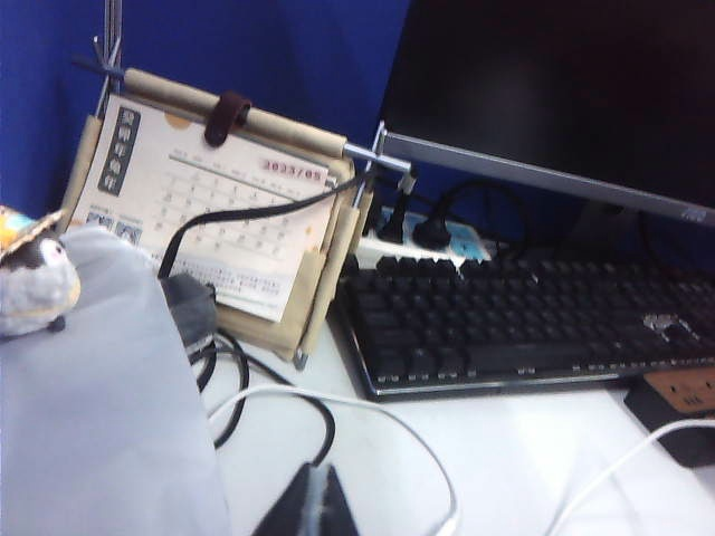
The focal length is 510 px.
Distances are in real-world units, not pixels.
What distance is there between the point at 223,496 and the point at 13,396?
10.5 centimetres

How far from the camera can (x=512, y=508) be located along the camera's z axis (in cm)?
31.3

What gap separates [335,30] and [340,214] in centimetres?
24.0

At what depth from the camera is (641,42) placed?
38.9 cm

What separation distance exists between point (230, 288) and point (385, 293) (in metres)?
0.12

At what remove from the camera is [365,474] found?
1.004ft

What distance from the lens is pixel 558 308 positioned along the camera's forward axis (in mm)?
454

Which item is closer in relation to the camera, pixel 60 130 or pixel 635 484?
pixel 635 484

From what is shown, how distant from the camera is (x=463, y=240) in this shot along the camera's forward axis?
1.785ft

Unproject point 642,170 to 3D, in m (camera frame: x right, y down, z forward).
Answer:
(0.241, -0.087, 0.446)

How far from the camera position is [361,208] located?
0.38m

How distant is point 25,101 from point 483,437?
0.38 m

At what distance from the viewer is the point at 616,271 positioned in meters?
0.53

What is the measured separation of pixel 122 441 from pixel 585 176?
402 mm

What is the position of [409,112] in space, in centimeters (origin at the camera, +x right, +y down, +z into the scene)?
(3.3, -12.4, 40.0)

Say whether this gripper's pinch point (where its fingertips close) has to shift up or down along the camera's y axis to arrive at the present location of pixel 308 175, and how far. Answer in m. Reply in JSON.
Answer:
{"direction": "up", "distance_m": 0.101}

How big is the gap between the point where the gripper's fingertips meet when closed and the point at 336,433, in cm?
24.0

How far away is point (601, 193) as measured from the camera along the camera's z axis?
450 millimetres

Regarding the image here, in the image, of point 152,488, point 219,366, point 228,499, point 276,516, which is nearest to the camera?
point 276,516

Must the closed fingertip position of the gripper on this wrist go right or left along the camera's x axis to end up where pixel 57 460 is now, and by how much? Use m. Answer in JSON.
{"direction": "left", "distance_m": 0.116}

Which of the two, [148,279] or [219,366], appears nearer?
[148,279]

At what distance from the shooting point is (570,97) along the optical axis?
15.99 inches

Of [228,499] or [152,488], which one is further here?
[228,499]

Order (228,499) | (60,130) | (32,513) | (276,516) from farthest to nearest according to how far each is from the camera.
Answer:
1. (60,130)
2. (228,499)
3. (32,513)
4. (276,516)

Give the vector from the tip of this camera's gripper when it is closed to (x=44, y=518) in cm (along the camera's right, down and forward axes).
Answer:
(-11.2, 5.6, 9.6)

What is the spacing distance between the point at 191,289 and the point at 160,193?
0.258ft

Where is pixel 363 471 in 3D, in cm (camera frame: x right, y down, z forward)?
(-0.2, 12.2, 30.7)
